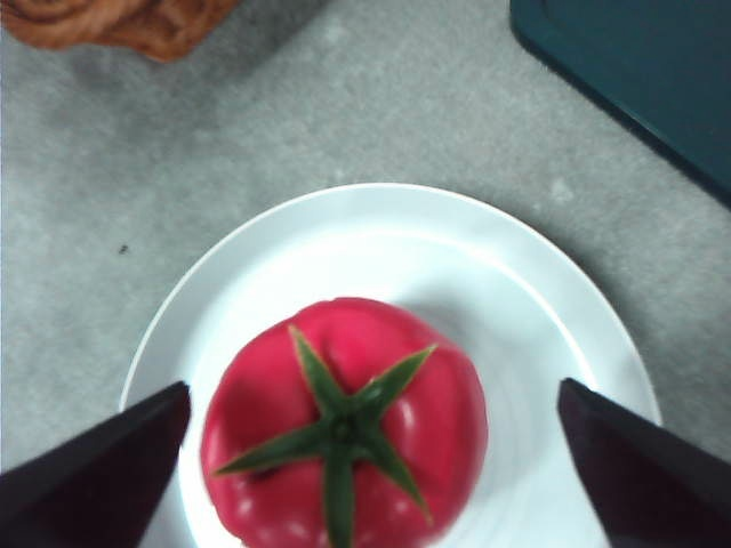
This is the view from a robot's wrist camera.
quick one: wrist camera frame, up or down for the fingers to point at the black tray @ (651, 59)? up
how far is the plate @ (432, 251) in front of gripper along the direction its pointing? 8.0 cm
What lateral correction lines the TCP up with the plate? right 2.1 cm
